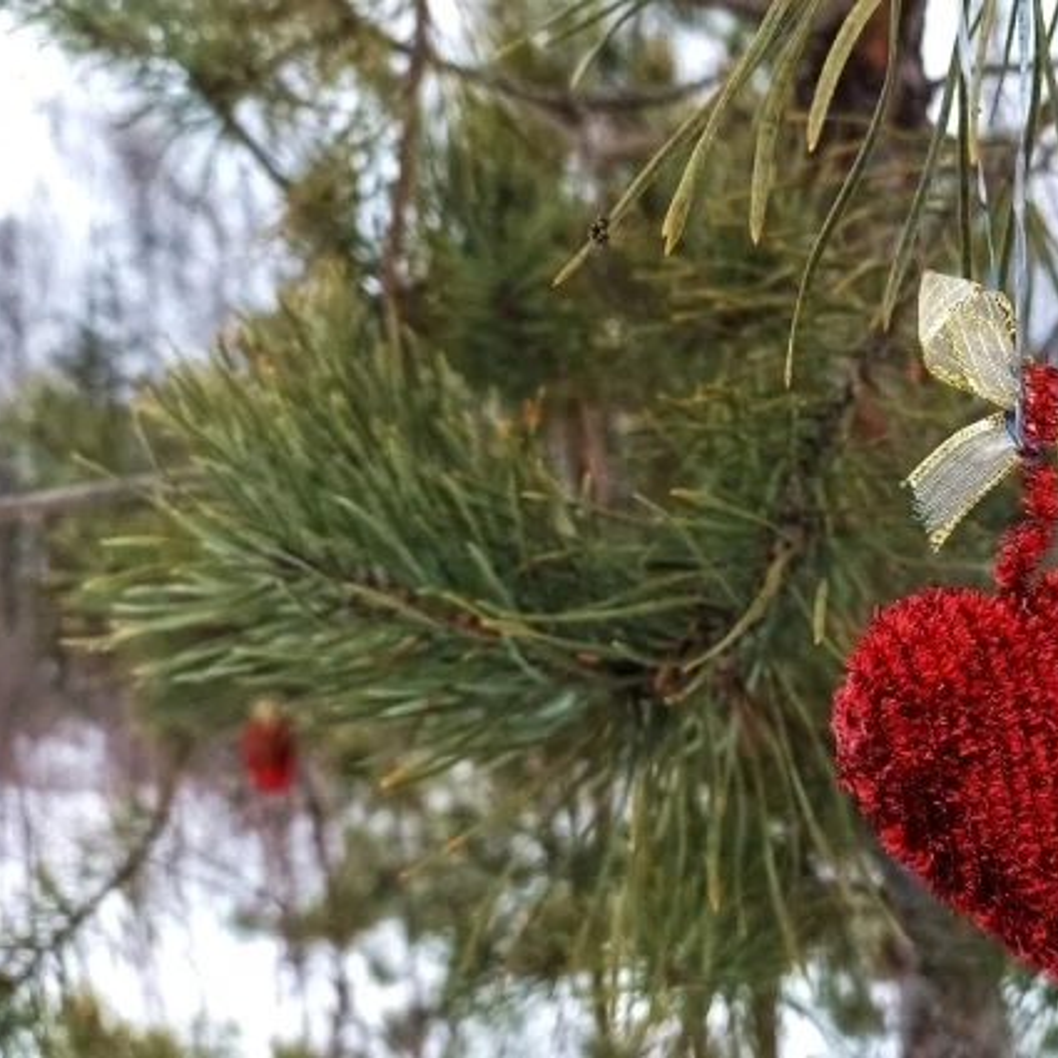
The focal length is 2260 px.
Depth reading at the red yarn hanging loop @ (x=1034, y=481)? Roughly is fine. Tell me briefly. Looks like 50 centimeters.
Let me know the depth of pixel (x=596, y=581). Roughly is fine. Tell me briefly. Its depth is about 72 centimeters.
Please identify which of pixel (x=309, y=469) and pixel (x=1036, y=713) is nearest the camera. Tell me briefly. Pixel (x=1036, y=713) is closest.
